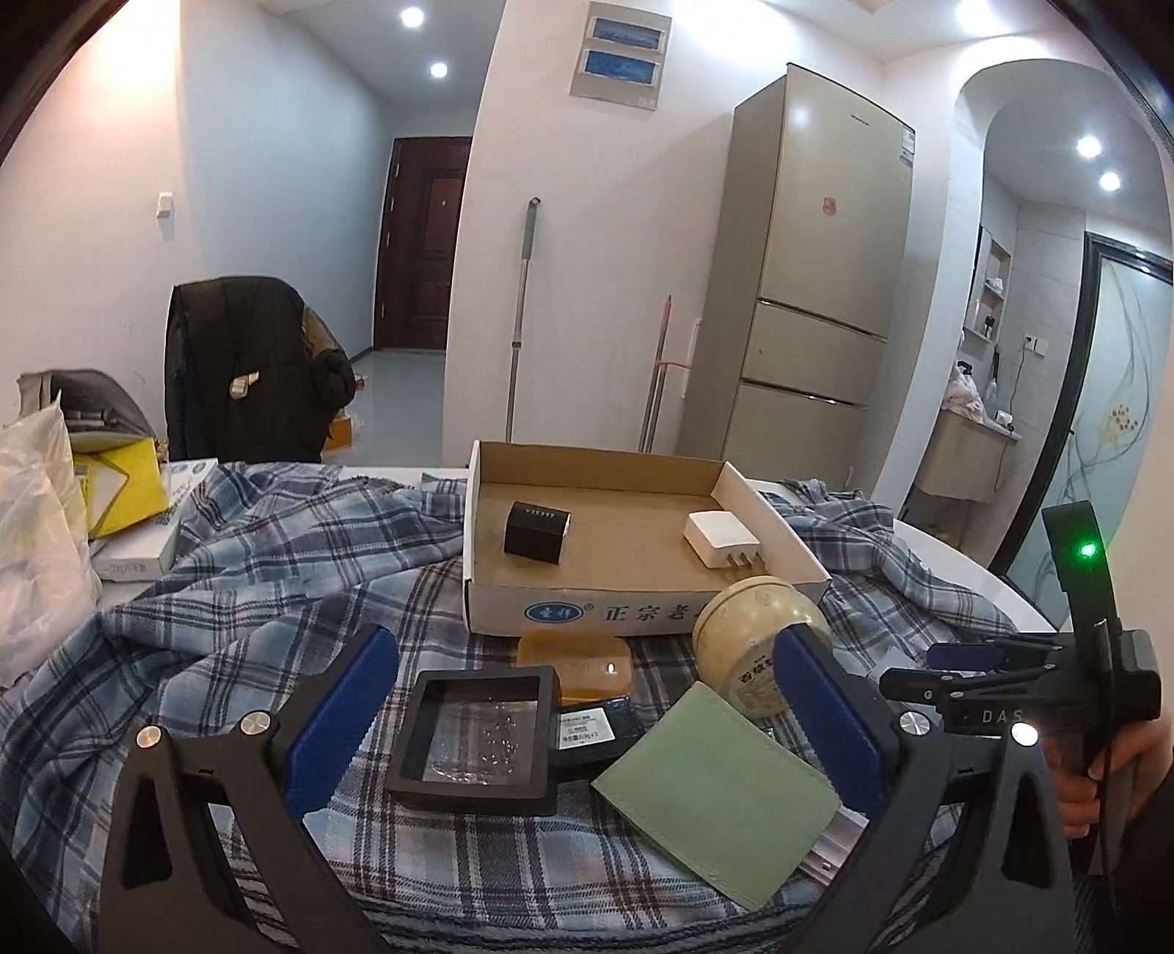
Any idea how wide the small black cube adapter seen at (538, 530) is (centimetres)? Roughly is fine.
approximately 4 centimetres
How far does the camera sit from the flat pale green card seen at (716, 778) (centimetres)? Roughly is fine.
approximately 16 centimetres
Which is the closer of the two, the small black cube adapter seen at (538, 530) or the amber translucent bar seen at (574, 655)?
the amber translucent bar
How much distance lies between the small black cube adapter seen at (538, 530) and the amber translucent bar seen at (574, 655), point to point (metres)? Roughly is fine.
approximately 0.10 metres
